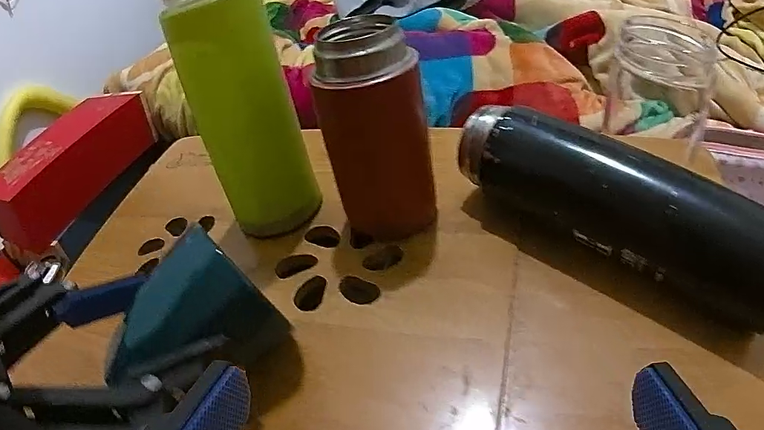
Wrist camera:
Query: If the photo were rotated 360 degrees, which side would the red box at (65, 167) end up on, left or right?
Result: left
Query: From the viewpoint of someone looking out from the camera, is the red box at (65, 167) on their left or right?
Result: left
